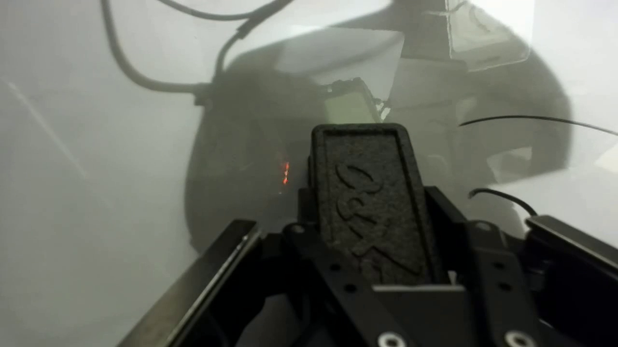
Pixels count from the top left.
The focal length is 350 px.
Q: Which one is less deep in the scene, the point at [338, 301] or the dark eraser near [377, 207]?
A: point at [338, 301]
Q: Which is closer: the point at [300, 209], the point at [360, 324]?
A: point at [360, 324]
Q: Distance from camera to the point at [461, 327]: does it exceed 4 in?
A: No
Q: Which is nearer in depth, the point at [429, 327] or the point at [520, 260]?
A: point at [429, 327]
